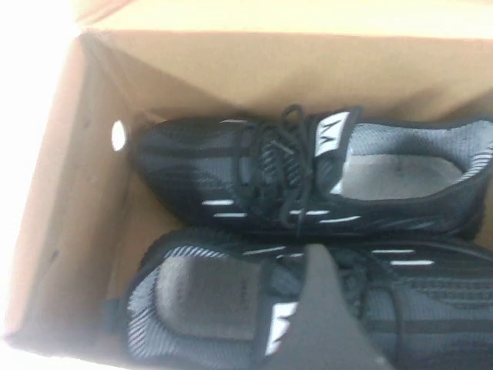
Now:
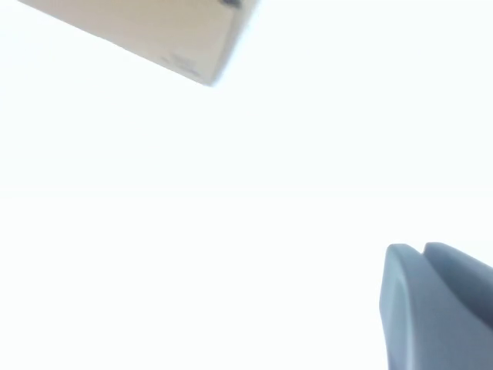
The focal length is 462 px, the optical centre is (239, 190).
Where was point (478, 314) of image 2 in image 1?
on the gripper
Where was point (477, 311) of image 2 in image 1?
on the gripper
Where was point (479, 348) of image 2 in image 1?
on the gripper
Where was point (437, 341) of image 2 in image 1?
on the gripper
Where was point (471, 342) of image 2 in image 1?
on the gripper
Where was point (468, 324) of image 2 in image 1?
on the gripper
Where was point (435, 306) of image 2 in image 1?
on the gripper
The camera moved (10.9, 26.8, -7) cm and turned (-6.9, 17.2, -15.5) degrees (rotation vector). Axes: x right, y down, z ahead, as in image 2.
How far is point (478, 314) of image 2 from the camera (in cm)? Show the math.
Match in image 1: it moves with the camera, so can't triangulate
Depth by eye: about 7.9 cm
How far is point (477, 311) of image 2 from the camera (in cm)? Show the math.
Match in image 1: it moves with the camera, so can't triangulate
Depth by eye: about 8.1 cm
